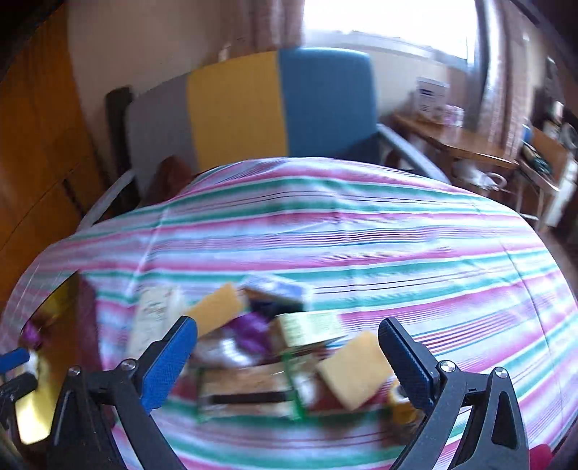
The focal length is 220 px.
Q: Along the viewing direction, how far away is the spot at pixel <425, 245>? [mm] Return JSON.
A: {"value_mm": 304}
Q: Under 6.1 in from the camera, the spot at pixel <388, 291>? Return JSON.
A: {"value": false}
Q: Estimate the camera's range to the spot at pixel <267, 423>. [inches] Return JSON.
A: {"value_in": 6.6}
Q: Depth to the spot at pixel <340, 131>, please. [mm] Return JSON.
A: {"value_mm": 755}
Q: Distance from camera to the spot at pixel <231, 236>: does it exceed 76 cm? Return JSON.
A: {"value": false}
